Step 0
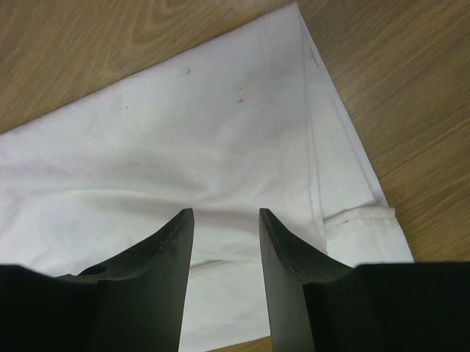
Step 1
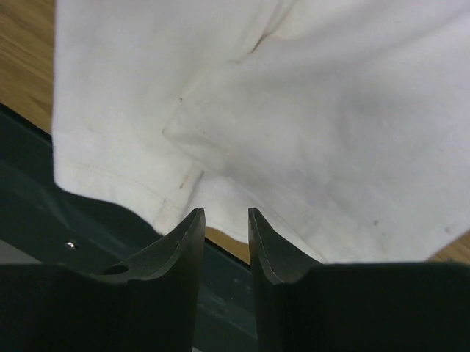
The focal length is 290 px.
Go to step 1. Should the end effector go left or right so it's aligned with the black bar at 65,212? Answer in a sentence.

Relative to my fingers, the black bar at 65,212 is on my left.

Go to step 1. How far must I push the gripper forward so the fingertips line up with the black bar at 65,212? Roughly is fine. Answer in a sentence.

The approach-axis offset between the TCP and the black bar at 65,212 is 4 cm.

